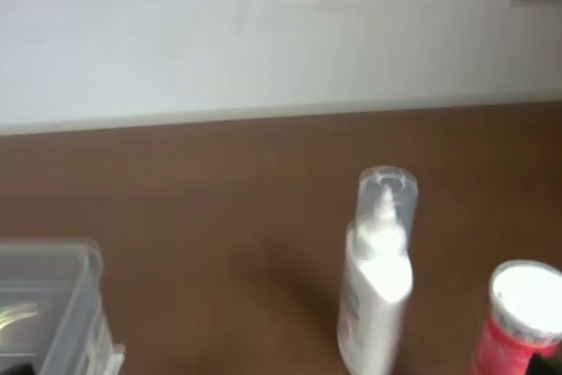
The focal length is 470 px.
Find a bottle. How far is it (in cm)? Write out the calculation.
Position in the image: (377, 265)
Endpoints: (344, 274), (411, 280)
Span in pixels = sqrt((411 - 344)^2 + (280 - 274)^2) = 67 px
Physical span ≈ 3.7 cm
Distance = focal length * physical span / span in pixels = 470 * 3.7 / 67 = 26.0 cm
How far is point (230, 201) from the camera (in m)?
0.475
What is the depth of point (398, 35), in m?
0.581
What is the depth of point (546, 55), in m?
0.605
